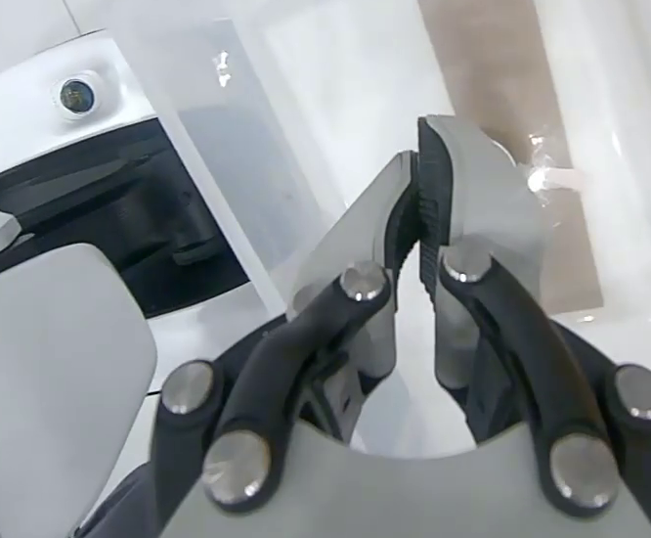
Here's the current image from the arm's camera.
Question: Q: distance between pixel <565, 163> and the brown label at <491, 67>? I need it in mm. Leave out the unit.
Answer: 71

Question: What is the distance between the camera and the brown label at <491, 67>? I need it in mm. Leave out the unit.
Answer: 233

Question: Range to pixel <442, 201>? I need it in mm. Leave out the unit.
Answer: 106

